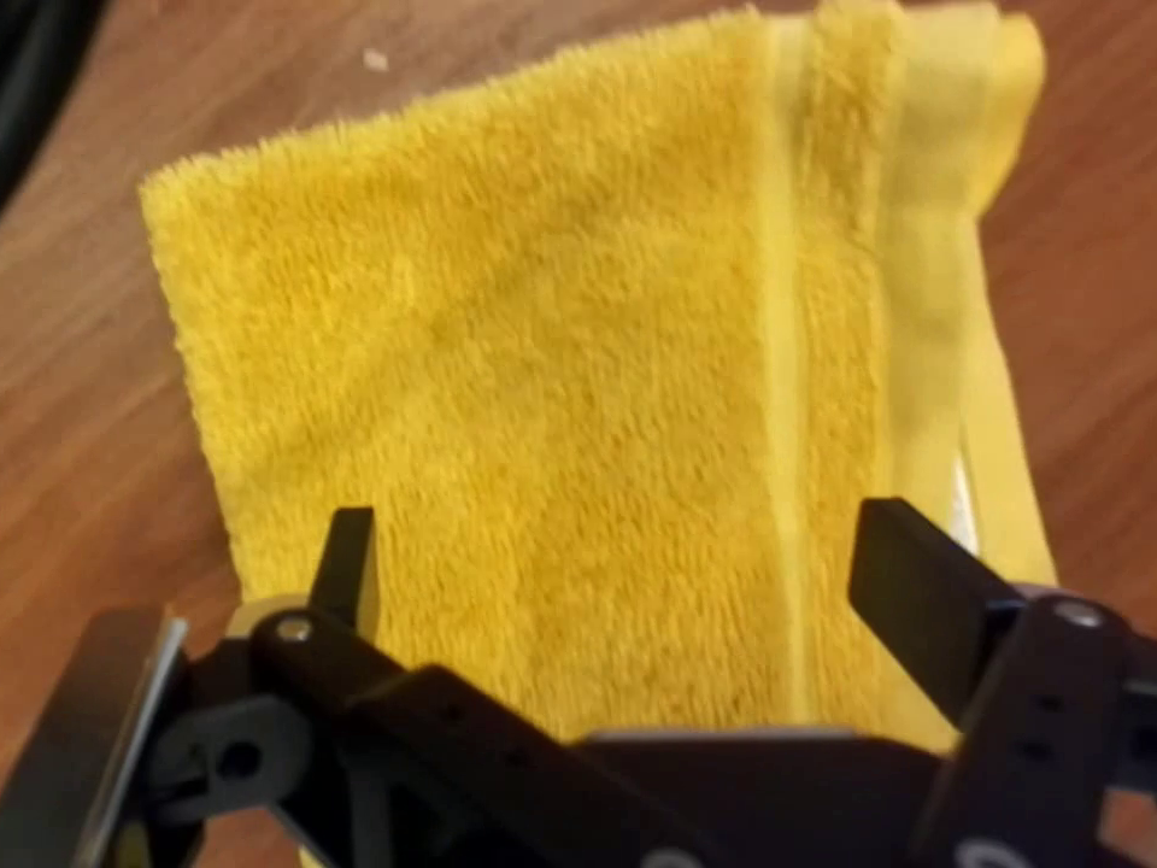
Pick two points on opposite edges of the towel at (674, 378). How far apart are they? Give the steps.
True span ≈ 17.1 cm
Opposite edges: (190, 389), (1006, 372)
Apparent span = sqrt((1006 - 190)^2 + (389 - 372)^2) = 816 px
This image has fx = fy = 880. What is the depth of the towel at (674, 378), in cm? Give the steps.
Distance = focal length * true span / apparent span = 880 * 17.1 / 816 = 18.4 cm
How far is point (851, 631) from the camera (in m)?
0.186
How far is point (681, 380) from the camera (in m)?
0.172
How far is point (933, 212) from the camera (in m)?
0.166
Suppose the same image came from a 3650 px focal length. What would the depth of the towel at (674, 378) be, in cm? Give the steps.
Distance = focal length * true span / apparent span = 3650 * 17.1 / 816 = 76.5 cm
